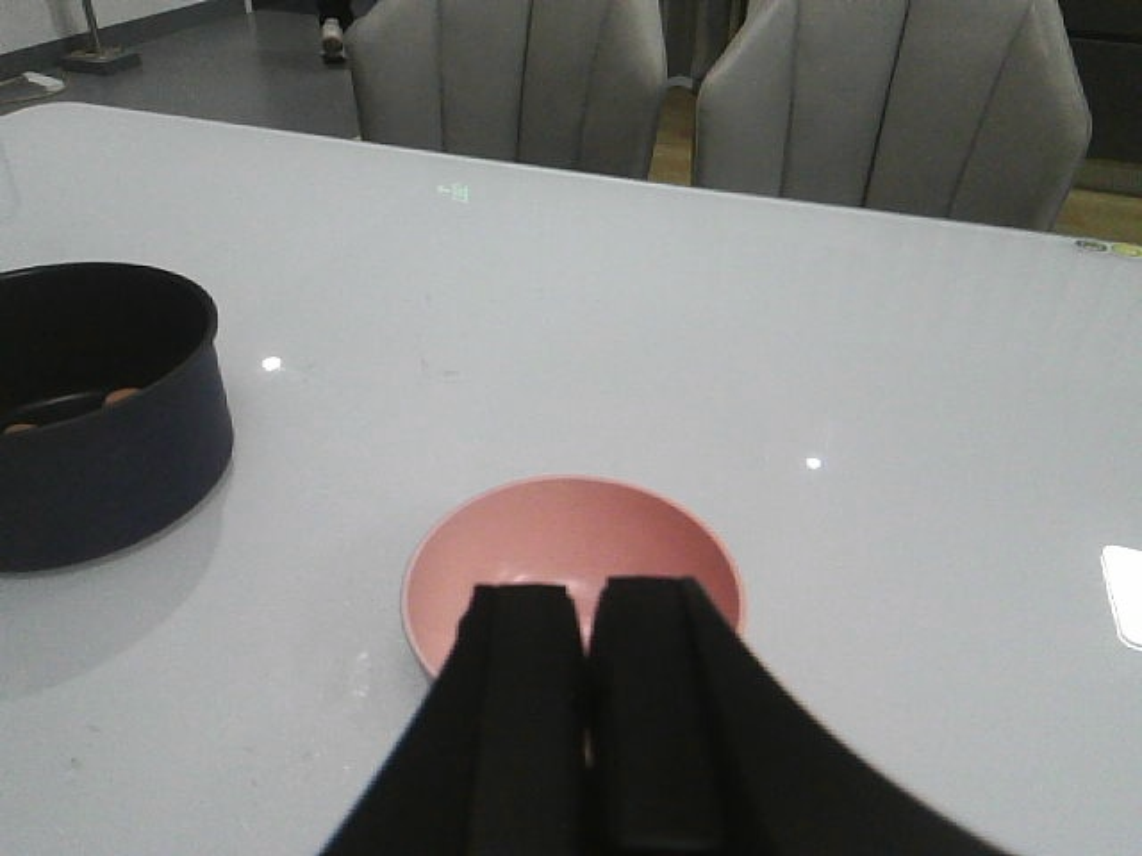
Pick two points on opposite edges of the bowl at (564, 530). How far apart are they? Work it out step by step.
Actual size ≈ 13.4 cm
Edges: (404, 587), (720, 541)
Size in the image = √((720 - 404)² + (587 - 541)²) = 319 px
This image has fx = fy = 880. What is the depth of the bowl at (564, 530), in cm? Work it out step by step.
Distance = focal length × actual size / size in the image = 880 × 13.4 / 319 = 37.0 cm
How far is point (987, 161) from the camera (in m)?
1.112
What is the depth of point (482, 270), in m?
0.710
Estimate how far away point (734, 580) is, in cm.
35.5
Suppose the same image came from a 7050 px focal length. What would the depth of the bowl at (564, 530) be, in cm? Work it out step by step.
Distance = focal length × actual size / size in the image = 7050 × 13.4 / 319 = 296.1 cm
